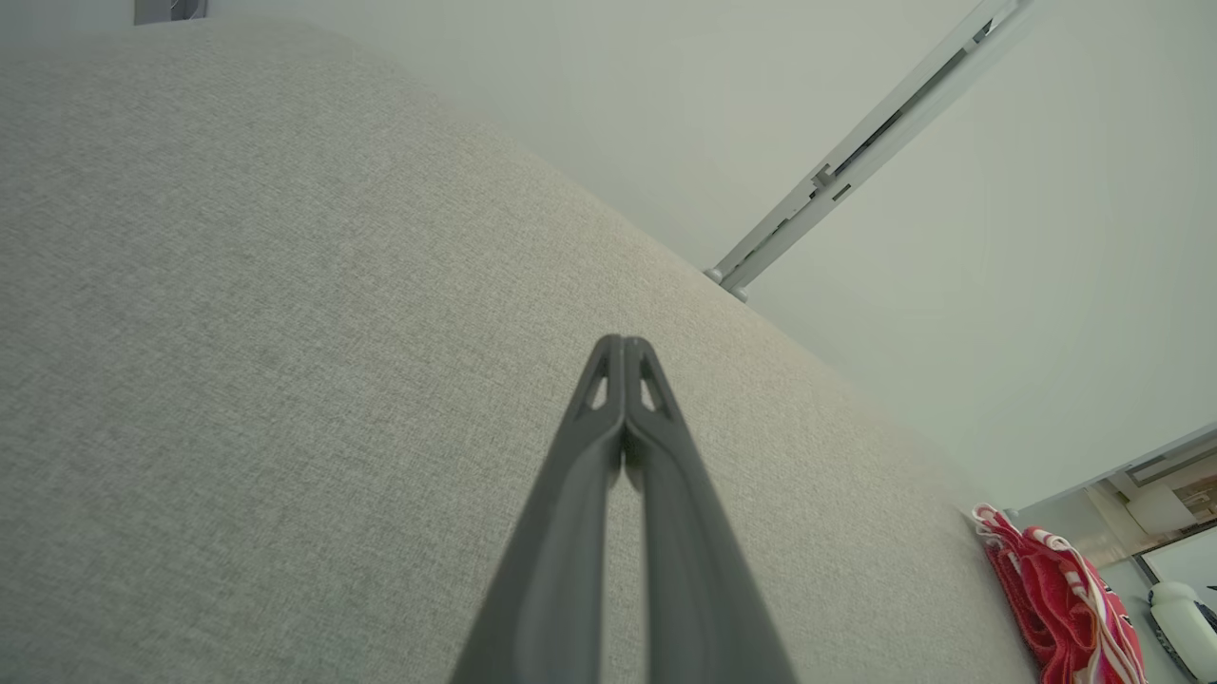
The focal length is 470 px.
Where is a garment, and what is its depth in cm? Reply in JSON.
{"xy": [1055, 599], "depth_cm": 39.1}
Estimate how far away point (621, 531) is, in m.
0.224
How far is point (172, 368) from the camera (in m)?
0.162
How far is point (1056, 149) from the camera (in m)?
0.691
